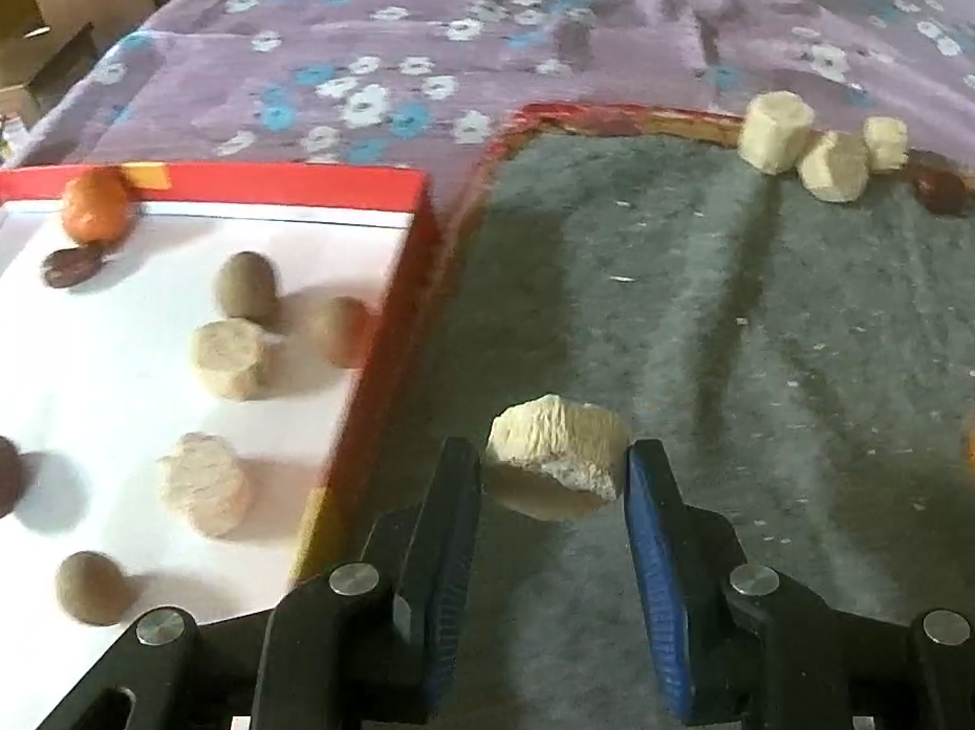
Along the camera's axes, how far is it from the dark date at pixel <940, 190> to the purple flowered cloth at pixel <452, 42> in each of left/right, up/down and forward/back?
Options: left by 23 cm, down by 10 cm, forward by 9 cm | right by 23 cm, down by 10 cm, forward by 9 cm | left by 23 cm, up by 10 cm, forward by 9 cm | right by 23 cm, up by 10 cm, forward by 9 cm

left by 23 cm, up by 10 cm, forward by 9 cm

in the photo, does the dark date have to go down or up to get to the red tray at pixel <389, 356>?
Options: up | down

down

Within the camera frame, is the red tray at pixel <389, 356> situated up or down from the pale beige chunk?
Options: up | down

up

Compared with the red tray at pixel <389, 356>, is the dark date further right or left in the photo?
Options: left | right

right

